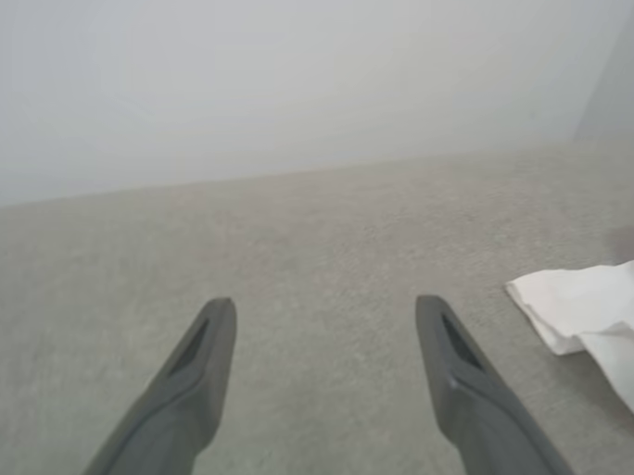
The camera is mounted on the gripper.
Comparing point <107, 132> and point <303, 132>, the smaller distance from the camera belongs to point <107, 132>.
From the viewpoint of this photo, point <348, 469> is 17cm away.
Comparing point <22, 393> with point <138, 52>, the object at greater depth is point <138, 52>.
The distance of point <403, 356> from point <138, 52> is about 36cm.
Point <403, 356> lies at roughly 21cm from the camera.
The camera depth at point <253, 56> is 45cm.
The 3D distance between point <348, 469> and point <22, 393> comes to 14cm.
